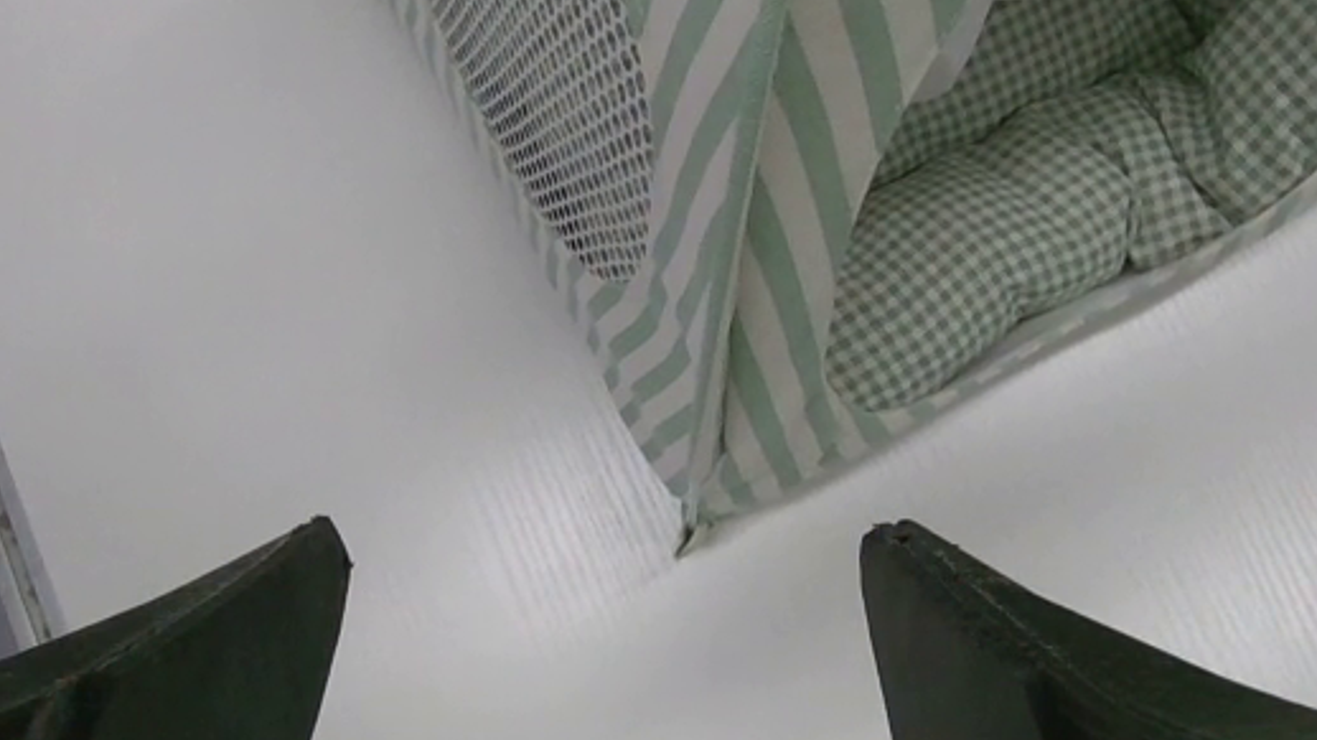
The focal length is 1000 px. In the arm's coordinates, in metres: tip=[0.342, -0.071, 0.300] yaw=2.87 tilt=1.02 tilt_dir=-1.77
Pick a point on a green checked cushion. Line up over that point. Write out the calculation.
Green checked cushion: at (1125, 120)
Going straight down, the gripper lands at: (699, 548)
Offset right in the picture: about 0.161 m
Offset up in the picture: about 0.152 m
Picture right, in the arm's axes = (cos(yaw), sin(yaw)) = (cos(2.87), sin(2.87)) = (-0.963, 0.268)
Picture up, in the arm's axes = (-sin(yaw), cos(yaw)) = (-0.268, -0.963)
Move = offset right * picture right + offset up * picture up = 0.161 * (-0.963, 0.268) + 0.152 * (-0.268, -0.963) = (-0.196, -0.103) m
Target = tip + move = (0.342, -0.071) + (-0.196, -0.103) = (0.146, -0.174) m
Length of the move = sqrt((-0.196)^2 + (-0.103)^2) = 0.221 m
Already lined up (within 0.02 m)? 0.221 >= 0.02, so no
